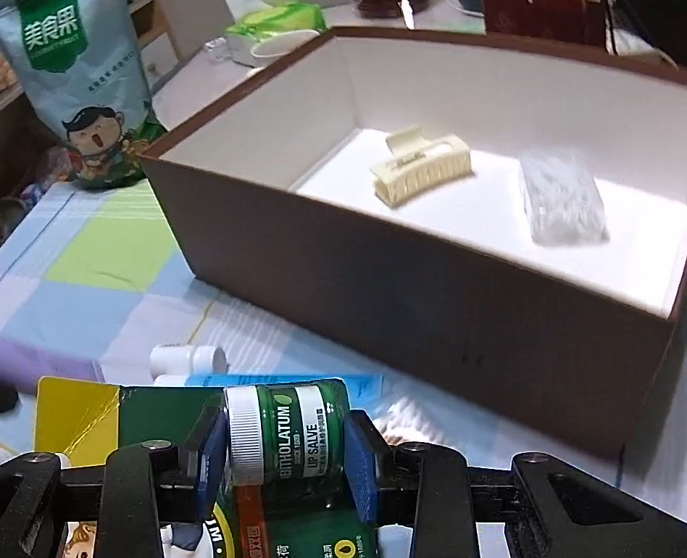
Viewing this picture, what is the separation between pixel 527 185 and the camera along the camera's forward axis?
39.7 centimetres

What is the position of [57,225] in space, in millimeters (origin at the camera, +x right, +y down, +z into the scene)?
(-325, -63, 555)

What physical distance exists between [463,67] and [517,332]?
279 millimetres

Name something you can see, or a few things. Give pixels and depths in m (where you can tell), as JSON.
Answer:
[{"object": "cream hair clip", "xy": [422, 165], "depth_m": 0.438}, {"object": "lip salve jar", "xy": [288, 430], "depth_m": 0.131}, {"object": "clear packet", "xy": [563, 209]}, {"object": "brown box", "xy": [432, 299], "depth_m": 0.262}]

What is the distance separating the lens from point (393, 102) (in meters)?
0.503

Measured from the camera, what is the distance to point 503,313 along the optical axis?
23.8cm

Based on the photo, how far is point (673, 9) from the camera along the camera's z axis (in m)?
0.817

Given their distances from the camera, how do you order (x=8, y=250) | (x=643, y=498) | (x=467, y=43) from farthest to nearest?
(x=8, y=250), (x=467, y=43), (x=643, y=498)

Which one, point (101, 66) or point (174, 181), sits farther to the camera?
point (101, 66)

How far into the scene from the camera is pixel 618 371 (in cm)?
21.3

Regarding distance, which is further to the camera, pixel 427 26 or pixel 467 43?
pixel 427 26

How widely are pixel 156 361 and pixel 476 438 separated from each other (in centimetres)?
20.9

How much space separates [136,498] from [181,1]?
1619 millimetres

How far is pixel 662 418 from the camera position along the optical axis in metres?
0.268

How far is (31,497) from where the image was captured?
6.7 cm

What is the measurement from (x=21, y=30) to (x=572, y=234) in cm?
56.6

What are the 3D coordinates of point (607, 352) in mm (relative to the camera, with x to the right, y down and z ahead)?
(113, 30, 210)

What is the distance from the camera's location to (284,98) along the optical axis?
1.494 ft
